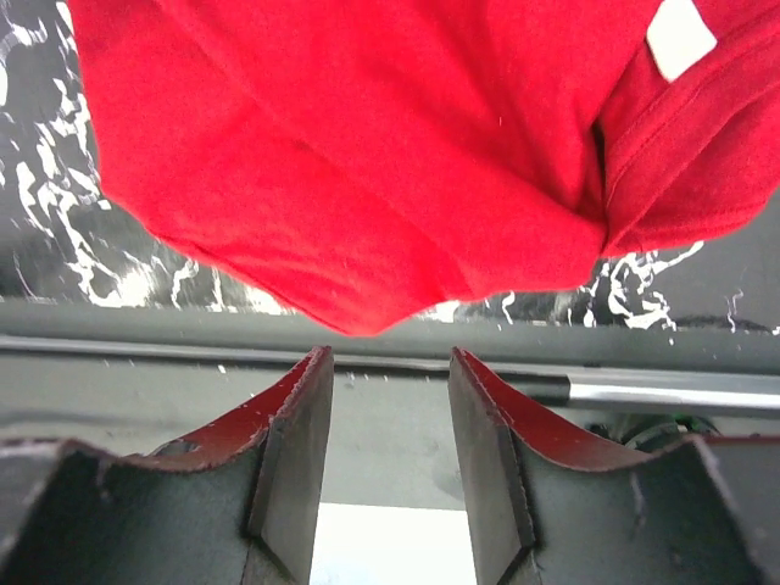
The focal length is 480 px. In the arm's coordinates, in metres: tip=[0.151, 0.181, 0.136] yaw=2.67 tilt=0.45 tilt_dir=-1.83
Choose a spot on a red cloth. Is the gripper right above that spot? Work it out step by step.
Red cloth: pixel (378, 159)
Spot straight below the gripper: (412, 246)
Gap right in the picture ~ -0.012 m
Gap up in the picture ~ 0.049 m
Picture right, in the arm's axes = (cos(yaw), sin(yaw)) = (cos(2.67), sin(2.67)) = (-0.891, 0.454)
Picture up, in the arm's axes = (-sin(yaw), cos(yaw)) = (-0.454, -0.891)
Move = gap right * picture right + gap up * picture up = -0.012 * (-0.891, 0.454) + 0.049 * (-0.454, -0.891) = (-0.012, -0.049) m
Goal = tip + move = (0.151, 0.181) + (-0.012, -0.049) = (0.139, 0.132) m
Distance to move = sqrt((-0.012)**2 + (-0.049)**2) = 0.050 m
Lined up (within 0.02 m)? 0.050 >= 0.02, so no
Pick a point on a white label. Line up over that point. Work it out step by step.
White label: pixel (680, 39)
Spot straight below the gripper: (412, 246)
Gap right in the picture ~ 0.103 m
Gap up in the picture ~ 0.093 m
Picture right, in the arm's axes = (cos(yaw), sin(yaw)) = (cos(2.67), sin(2.67)) = (-0.891, 0.454)
Picture up, in the arm's axes = (-sin(yaw), cos(yaw)) = (-0.454, -0.891)
Move = gap right * picture right + gap up * picture up = 0.103 * (-0.891, 0.454) + 0.093 * (-0.454, -0.891) = (-0.134, -0.036) m
Goal = tip + move = (0.151, 0.181) + (-0.134, -0.036) = (0.017, 0.145) m
Distance to move = sqrt((-0.134)**2 + (-0.036)**2) = 0.139 m
Already lined up (within 0.02 m)? 0.139 >= 0.02, so no
